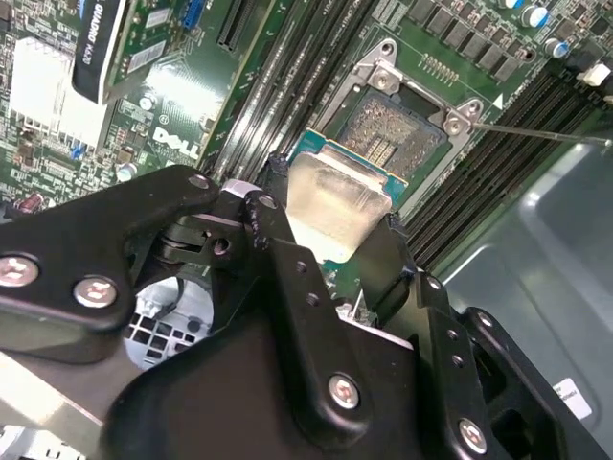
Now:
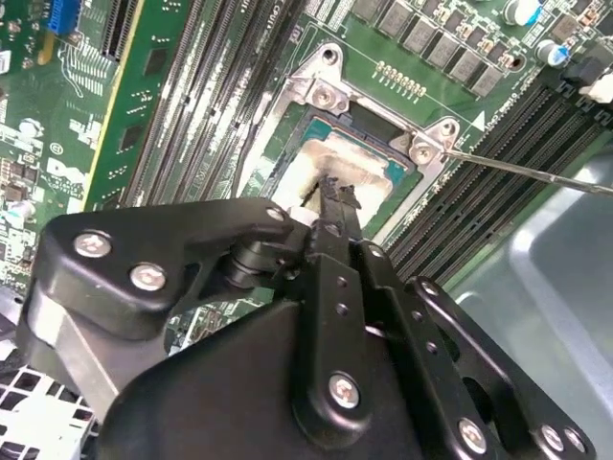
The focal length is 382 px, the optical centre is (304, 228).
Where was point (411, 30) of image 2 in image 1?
[451, 29]
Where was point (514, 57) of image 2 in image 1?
[527, 51]
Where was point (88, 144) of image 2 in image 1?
[190, 116]
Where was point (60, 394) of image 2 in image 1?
[134, 336]
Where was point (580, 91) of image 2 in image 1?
[577, 77]
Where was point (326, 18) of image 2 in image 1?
[386, 20]
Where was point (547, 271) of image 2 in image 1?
[550, 221]
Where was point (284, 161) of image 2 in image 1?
[345, 131]
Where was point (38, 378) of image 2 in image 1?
hidden
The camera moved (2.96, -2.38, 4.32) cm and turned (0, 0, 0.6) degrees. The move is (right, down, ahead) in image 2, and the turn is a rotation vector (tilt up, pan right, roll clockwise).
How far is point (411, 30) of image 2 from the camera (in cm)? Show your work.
Same point in image 1: (451, 29)
Lens distortion: small
With the camera's turn undone = (451, 29) rotated by (0, 0, -0.6) degrees = (449, 27)
Parallax in x = 449 - 411 = 38 px
Pixels from centre = 449 - 304 = 145 px
Depth = (focal length * move right - pixels from centre * move ahead) / parallax = (382 * 2.96 - 145 * 4.32) / 38 = (1130.72 - 626.4) / 38 = 504.32 / 38 = 13.3 cm
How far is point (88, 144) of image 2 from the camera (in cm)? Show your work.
Same point in image 1: (190, 116)
Lens distortion: small
With the camera's turn undone = (190, 116) rotated by (0, 0, -0.6) degrees = (189, 117)
Parallax in x = 189 - 88 = 101 px
Pixels from centre = 189 - 304 = -115 px
Depth = (focal length * move right - pixels from centre * move ahead) / parallax = (382 * 2.96 - (-115) * 4.32) / 101 = (1130.72 - (-496.8)) / 101 = 1627.52 / 101 = 16.1 cm
